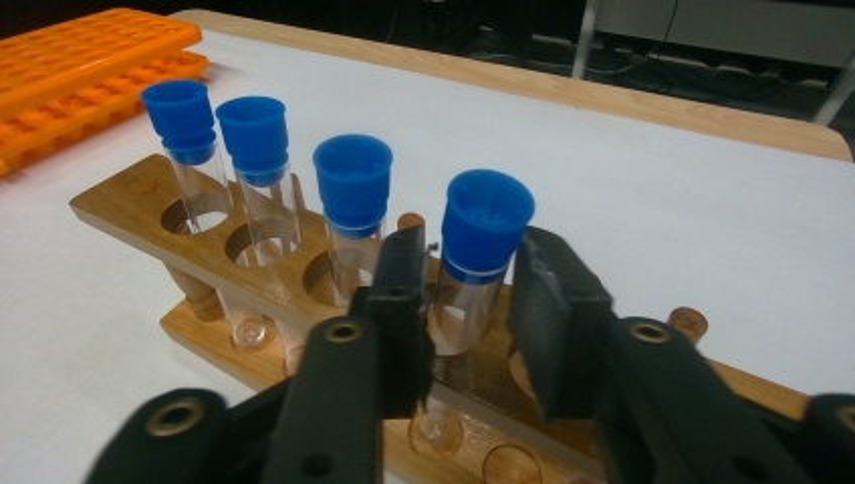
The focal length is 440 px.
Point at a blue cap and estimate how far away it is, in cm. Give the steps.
Pixel: (251, 115)
Endpoints: (249, 97), (256, 183)
Size in pixels = √((256 − 249)² + (183 − 97)²) = 86 px
Real size ≈ 2.2 cm
Depth = focal length × real size / size in pixels = 440 × 2.2 / 86 = 11.3 cm
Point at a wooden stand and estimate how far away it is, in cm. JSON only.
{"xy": [130, 206], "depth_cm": 14.5}
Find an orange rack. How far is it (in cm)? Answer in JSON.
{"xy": [79, 65], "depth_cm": 32.7}
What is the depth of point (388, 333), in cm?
7.4
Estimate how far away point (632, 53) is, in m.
1.897
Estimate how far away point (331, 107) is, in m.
0.370
